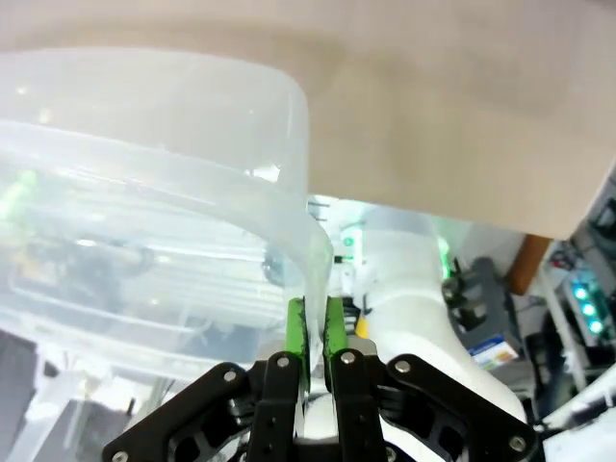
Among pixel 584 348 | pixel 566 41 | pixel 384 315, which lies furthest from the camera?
pixel 584 348

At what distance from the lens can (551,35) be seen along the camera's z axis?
0.22 m

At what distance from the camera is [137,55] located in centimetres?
26.5

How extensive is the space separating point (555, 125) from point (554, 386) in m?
1.79

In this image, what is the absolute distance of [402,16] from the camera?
241 mm

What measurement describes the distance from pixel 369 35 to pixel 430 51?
2.19 inches

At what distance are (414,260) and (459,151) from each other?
0.588 ft

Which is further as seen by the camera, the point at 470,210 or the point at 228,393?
the point at 470,210

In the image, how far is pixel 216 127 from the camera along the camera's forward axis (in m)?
0.29

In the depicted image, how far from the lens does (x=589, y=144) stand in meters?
0.29

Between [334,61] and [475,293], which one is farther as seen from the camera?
[475,293]

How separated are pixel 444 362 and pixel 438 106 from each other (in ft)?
0.88

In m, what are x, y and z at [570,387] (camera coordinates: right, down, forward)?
(1.277, 0.729, 1.235)

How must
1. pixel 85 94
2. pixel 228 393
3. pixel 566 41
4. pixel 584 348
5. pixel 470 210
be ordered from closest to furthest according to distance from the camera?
pixel 228 393
pixel 566 41
pixel 85 94
pixel 470 210
pixel 584 348

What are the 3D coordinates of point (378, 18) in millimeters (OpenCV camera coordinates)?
(58, -182, 245)

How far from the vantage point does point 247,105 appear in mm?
288

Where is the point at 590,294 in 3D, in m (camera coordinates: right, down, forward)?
(1.581, 0.315, 1.473)

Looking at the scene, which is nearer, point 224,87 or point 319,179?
point 224,87

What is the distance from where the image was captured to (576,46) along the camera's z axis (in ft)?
0.73

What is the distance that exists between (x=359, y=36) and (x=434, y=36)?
6.5cm

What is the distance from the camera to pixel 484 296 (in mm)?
1497

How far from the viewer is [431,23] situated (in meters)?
0.24

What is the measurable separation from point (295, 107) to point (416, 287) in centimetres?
26.4
